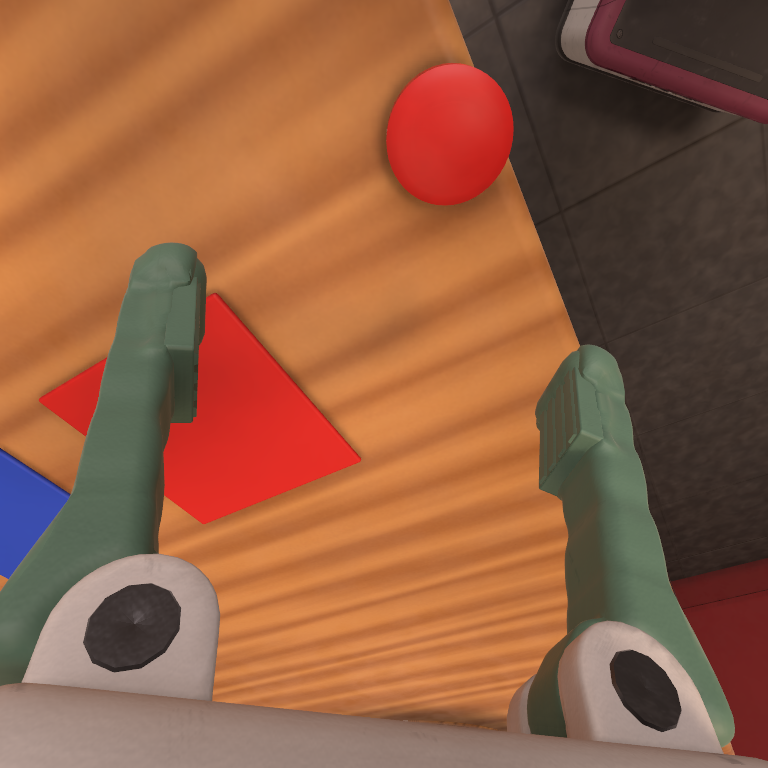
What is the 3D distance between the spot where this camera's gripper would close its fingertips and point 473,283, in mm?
110

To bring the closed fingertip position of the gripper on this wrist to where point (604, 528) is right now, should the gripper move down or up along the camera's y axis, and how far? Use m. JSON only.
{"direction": "down", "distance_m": 0.041}

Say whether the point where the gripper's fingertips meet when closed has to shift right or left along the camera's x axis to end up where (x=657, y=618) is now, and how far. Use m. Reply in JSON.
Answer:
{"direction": "right", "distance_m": 0.042}

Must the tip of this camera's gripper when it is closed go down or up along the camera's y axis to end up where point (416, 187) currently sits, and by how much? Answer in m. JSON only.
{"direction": "up", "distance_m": 0.068}

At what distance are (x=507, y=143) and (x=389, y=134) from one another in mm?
47

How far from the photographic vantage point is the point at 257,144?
19.2 centimetres

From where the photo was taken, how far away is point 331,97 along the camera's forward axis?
182mm

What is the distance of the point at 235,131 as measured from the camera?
0.621ft

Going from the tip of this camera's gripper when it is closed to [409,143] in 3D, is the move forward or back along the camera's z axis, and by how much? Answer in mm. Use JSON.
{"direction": "forward", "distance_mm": 46}

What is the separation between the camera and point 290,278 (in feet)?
0.750

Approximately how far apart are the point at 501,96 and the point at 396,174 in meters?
0.048

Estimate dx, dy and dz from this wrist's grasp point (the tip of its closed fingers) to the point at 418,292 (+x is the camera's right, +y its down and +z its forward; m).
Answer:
(0.016, -0.033, 0.098)

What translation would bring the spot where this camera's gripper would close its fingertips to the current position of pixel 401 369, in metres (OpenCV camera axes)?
(0.009, 0.005, 0.127)

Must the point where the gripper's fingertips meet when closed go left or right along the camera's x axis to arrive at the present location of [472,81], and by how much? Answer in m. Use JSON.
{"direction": "right", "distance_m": 0.031}

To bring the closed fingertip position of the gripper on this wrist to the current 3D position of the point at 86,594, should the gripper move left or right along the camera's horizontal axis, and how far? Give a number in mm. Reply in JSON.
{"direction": "left", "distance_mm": 35}

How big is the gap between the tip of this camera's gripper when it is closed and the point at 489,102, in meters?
0.106

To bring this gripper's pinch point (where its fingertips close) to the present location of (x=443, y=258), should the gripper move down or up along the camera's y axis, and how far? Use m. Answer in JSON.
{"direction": "up", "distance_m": 0.047}

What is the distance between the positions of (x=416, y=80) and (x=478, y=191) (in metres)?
0.048

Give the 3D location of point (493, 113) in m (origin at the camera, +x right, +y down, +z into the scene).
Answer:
(0.041, -0.102, 0.174)

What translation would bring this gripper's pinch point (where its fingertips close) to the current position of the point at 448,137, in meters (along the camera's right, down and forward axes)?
(0.024, -0.082, 0.044)
